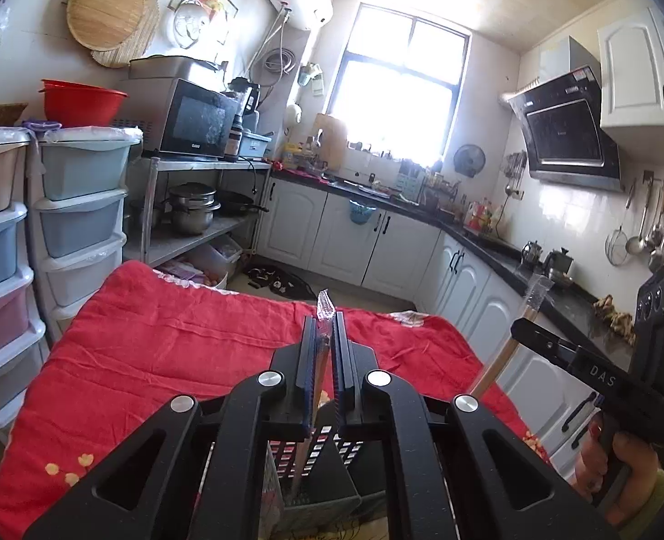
From the viewpoint of this photo, point x=426, y=68 is 2.03 m away.
When point x=474, y=149 and point x=459, y=285 are compared by distance to the camera, the closer is point x=459, y=285.
Measured from the camera, the closer of point x=249, y=344 and point x=483, y=177 is point x=249, y=344.
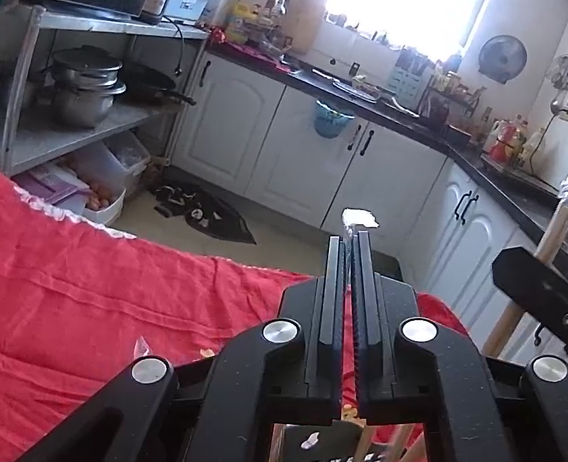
From the viewpoint of this photo, point x=539, y=108 is 2.03 m away.
When point x=75, y=401 and point x=497, y=109 are compared by distance to the camera, the closer is point x=75, y=401.
Measured from the camera, the closer of point x=244, y=173 and point x=178, y=7 is point x=178, y=7.
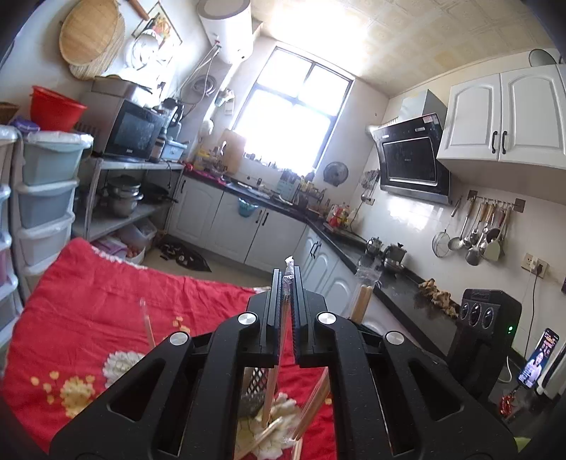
From the viewpoint of this photo, point x=204, y=226 is 1.97 m away.
When point x=355, y=306 and point x=272, y=72 are compared by distance to the camera, the closer is point x=355, y=306.
Measured from the camera, the closer of point x=380, y=318 and point x=178, y=112 is point x=380, y=318.
